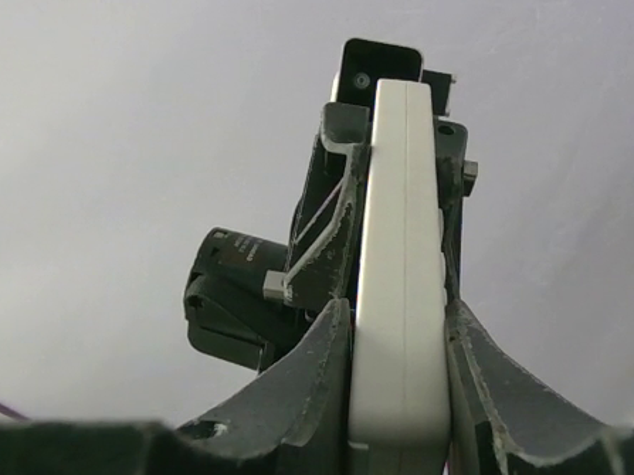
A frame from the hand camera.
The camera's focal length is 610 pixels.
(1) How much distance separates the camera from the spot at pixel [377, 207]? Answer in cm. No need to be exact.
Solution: approx. 16 centimetres
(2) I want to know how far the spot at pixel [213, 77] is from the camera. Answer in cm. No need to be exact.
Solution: approx. 70 centimetres
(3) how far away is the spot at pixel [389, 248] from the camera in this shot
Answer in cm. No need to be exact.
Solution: approx. 15 centimetres
